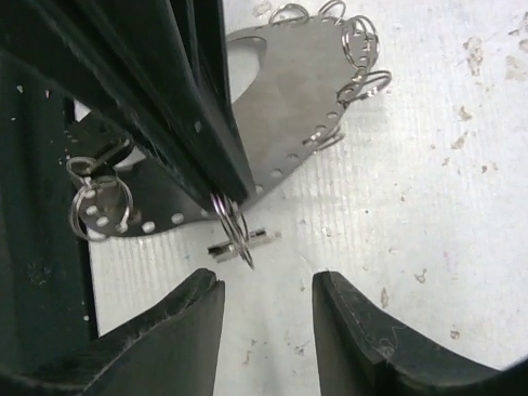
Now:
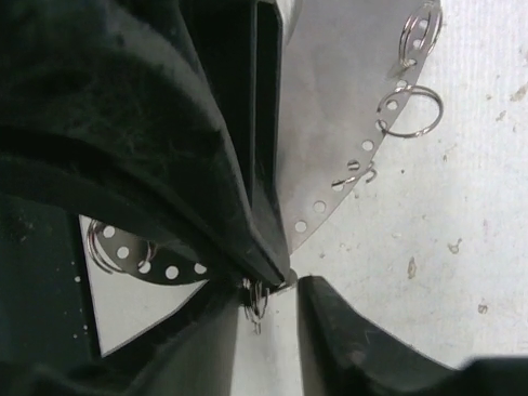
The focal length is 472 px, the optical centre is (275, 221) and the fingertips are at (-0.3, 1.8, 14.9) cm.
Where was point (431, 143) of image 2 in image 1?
[388, 186]
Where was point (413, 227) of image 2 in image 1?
[382, 260]
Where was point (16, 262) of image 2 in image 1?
[34, 303]
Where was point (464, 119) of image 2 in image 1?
[415, 165]
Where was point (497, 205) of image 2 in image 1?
[454, 237]
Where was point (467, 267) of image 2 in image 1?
[435, 295]
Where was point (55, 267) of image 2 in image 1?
[68, 307]
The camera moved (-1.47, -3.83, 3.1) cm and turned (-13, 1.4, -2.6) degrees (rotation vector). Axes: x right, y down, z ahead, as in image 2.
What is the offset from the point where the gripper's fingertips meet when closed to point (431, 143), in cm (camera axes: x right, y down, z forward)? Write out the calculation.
In image 1: (388, 186)
Lens distortion: small
Without the rotation = (388, 186) rotated by (13, -1.4, 2.6) degrees = (384, 80)
Parallax in y = 80 - 143 = -63 px
Pixels from centre = 80 - 221 = -141 px
Depth = (focal length * move down - pixels from centre * move ahead) / parallax = (472 * (-3.83) - (-141) * 3.1) / (-63) = (-1807.76 - (-437.1)) / (-63) = -1370.66 / (-63) = 21.8 cm
Right of the camera = (x - centre x) * depth / focal length = (431 - 275) * 21.8 / 472 = 7.2 cm
Down from the camera = (y - centre y) * depth / focal length = (143 - 221) * 21.8 / 472 = -3.6 cm
Offset = (right, down, depth) - fingertips = (7.2, -3.6, 21.8) - (-0.3, 1.8, 14.9) = (7.5, -5.4, 6.9) cm
Would closing now pinch that exact spot? no
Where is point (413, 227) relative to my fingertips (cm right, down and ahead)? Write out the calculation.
In image 1: (382, 260)
Lens distortion: small
Without the rotation = (382, 260) rotated by (13, -1.4, 2.6) degrees = (371, 157)
Parallax in y = 157 - 227 = -70 px
Pixels from centre = 157 - 221 = -64 px
Depth = (focal length * move down - pixels from centre * move ahead) / parallax = (472 * (-3.83) - (-64) * 3.1) / (-70) = (-1807.76 - (-198.4)) / (-70) = -1609.36 / (-70) = 23.0 cm
Right of the camera = (x - centre x) * depth / focal length = (413 - 275) * 23.0 / 472 = 6.7 cm
Down from the camera = (y - centre y) * depth / focal length = (227 - 221) * 23.0 / 472 = 0.3 cm
Offset = (right, down, depth) - fingertips = (6.7, 0.3, 23.0) - (-0.3, 1.8, 14.9) = (7.0, -1.5, 8.1) cm
Would closing now pinch that exact spot? no
